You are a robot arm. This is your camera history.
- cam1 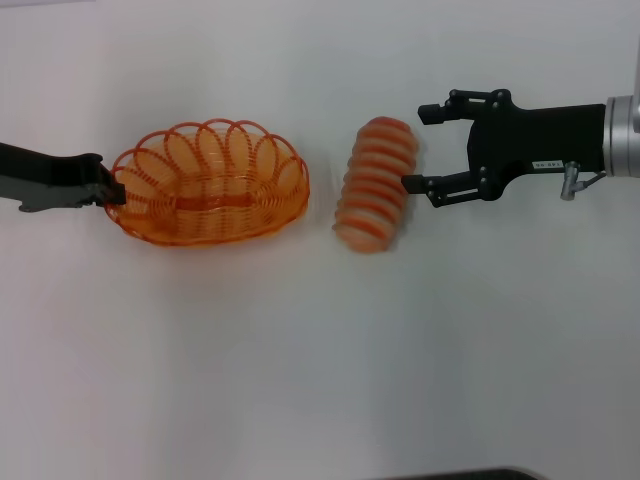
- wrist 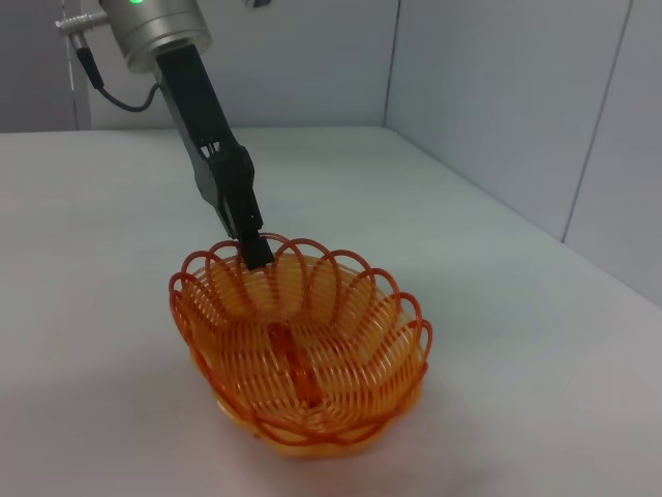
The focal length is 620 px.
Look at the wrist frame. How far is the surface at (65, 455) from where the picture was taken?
292 millimeters
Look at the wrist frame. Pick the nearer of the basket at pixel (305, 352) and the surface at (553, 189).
the basket at pixel (305, 352)
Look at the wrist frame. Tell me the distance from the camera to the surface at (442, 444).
319 millimeters
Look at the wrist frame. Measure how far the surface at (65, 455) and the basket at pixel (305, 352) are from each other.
126 millimeters
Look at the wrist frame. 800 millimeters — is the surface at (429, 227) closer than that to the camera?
yes
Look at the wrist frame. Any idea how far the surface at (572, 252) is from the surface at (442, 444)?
280 millimeters
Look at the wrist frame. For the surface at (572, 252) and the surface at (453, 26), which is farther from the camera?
the surface at (453, 26)
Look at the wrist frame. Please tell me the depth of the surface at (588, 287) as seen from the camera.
483 millimeters
